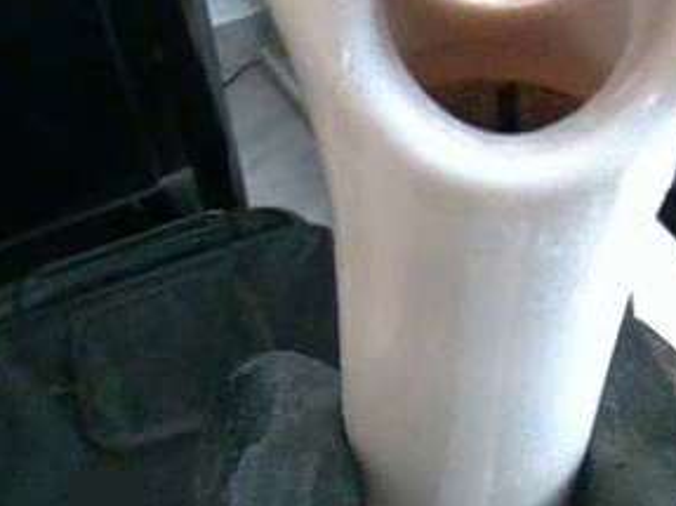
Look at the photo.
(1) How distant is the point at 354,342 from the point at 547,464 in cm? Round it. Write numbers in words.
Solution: two centimetres
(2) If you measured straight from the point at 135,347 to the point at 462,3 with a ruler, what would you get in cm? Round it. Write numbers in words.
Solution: seventy-nine centimetres
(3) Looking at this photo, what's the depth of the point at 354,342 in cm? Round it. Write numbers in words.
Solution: seven centimetres
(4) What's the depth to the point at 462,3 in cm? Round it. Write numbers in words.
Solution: seven centimetres
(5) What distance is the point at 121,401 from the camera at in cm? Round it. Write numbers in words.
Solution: seventy-nine centimetres
